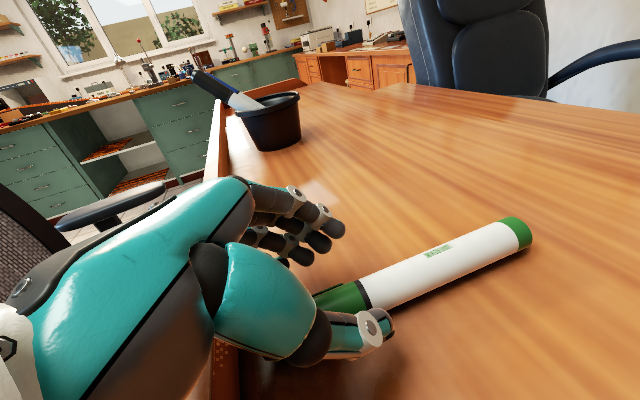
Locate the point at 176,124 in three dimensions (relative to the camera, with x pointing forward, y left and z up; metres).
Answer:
(2.321, 1.244, 0.655)

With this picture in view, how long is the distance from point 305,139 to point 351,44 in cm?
288.0

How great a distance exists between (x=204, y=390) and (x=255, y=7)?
514.2 cm

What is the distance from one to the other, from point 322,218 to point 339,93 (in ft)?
1.653

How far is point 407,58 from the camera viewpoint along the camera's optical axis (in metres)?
1.568

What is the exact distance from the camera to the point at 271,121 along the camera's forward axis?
322 mm

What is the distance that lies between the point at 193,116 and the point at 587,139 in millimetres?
2545

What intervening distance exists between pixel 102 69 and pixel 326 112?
500.1 centimetres

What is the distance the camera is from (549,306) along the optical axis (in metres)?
0.111

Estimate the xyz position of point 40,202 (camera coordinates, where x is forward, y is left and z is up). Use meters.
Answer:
(2.267, 2.367, -0.021)

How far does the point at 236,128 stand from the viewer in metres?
0.499

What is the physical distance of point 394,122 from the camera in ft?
1.116

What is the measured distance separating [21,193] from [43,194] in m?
0.138

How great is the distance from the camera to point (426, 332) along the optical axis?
0.113 meters

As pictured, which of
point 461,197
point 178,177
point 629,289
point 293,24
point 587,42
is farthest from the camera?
point 293,24

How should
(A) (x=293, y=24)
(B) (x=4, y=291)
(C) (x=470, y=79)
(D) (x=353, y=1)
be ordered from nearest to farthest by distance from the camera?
1. (B) (x=4, y=291)
2. (C) (x=470, y=79)
3. (D) (x=353, y=1)
4. (A) (x=293, y=24)

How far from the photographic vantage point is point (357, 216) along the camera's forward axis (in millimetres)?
191

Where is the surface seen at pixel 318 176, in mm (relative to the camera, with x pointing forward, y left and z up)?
(258, 1, 23)

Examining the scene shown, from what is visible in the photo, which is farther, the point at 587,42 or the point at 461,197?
the point at 587,42

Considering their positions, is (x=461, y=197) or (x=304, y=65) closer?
(x=461, y=197)

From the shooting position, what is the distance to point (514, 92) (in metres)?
0.857

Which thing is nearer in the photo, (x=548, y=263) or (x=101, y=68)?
(x=548, y=263)

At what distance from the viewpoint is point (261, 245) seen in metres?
0.125
